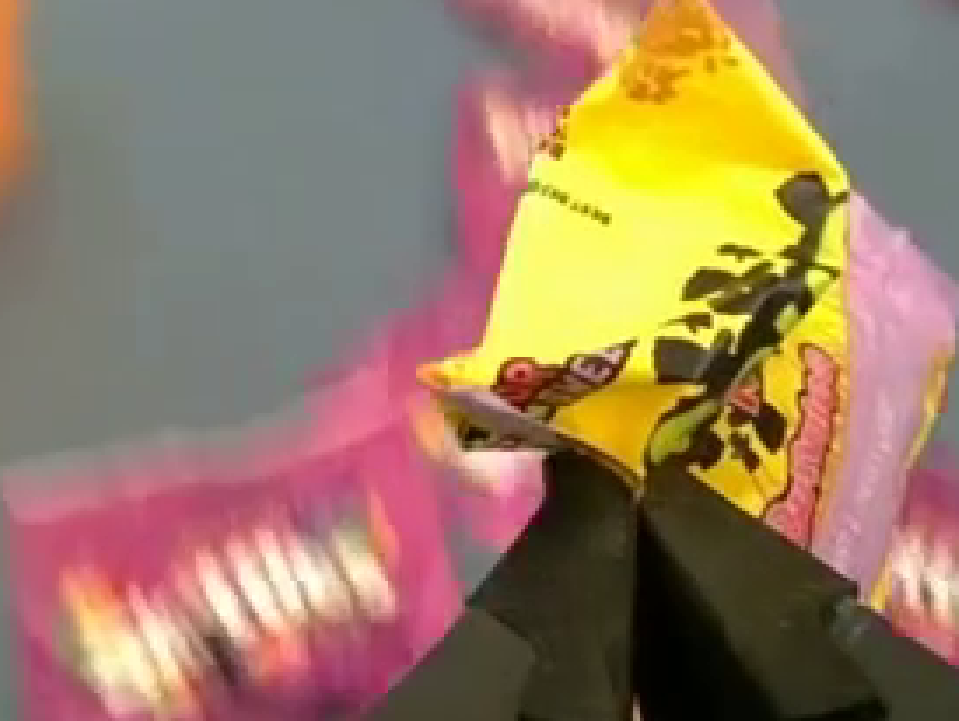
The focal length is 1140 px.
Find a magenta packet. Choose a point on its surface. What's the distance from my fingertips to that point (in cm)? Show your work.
Where the fingertips would meet: at (614, 524), depth ≈ 11.0 cm
Magenta packet: at (239, 589), depth ≈ 21.3 cm
Forward = object depth - fingertip depth = 21.3 - 11.0 = 10.3 cm
Right of the fingertips ≈ -6.1 cm
Down from the fingertips ≈ 3.1 cm
Distance = sqrt(forward^2 + right^2 + down^2) = sqrt(10.3^2 + (-6.1)^2 + 3.1^2) = 12.4 cm
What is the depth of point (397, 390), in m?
0.255
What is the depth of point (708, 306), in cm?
10.5
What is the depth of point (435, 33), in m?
0.351
